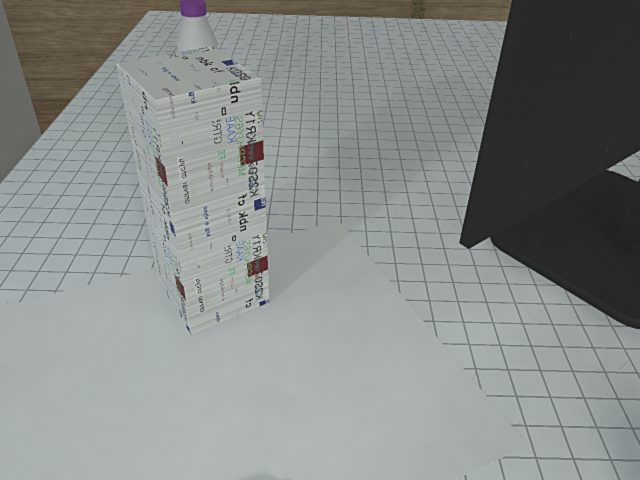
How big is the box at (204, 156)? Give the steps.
Actual size: about 20.7 cm
Endpoints: (184, 51), (235, 316)
Apparent size = sqrt((235 - 184)^2 + (316 - 51)^2) = 270 px
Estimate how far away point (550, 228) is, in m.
0.567
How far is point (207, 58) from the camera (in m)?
0.391
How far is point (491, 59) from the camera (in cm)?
97.3
